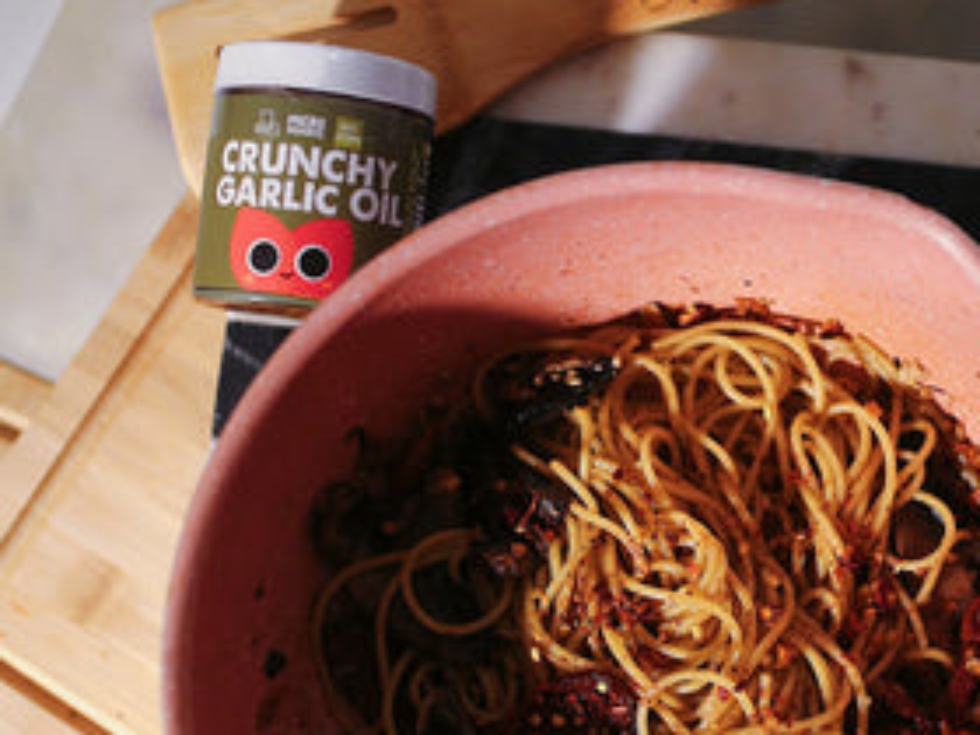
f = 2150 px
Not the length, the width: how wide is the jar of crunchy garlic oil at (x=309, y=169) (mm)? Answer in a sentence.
Width-wise, the jar of crunchy garlic oil at (x=309, y=169) comes in at 59 mm.
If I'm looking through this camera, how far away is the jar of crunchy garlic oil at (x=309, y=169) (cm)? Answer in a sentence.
Along the camera's viewing axis, the jar of crunchy garlic oil at (x=309, y=169) is 55.2 cm out.
